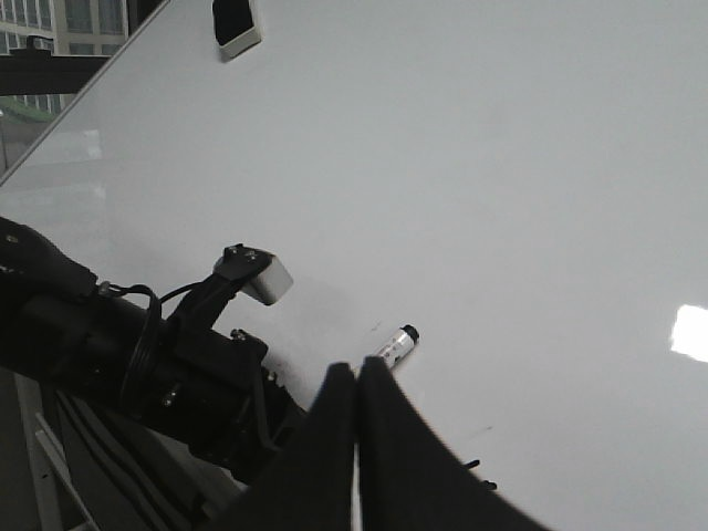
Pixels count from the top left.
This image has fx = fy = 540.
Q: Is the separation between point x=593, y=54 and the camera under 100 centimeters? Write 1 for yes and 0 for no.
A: 1
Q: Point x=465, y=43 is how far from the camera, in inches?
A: The depth is 20.8 inches.
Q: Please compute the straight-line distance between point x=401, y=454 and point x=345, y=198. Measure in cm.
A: Somewhere around 42.5 centimeters.
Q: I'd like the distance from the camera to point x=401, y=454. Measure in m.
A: Its depth is about 0.078 meters.
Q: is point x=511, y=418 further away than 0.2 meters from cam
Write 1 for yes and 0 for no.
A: 1
